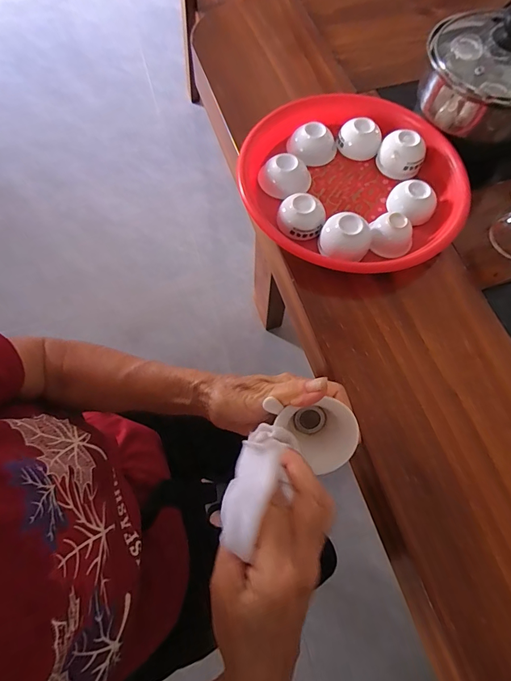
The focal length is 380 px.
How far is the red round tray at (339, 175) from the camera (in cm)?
44.3
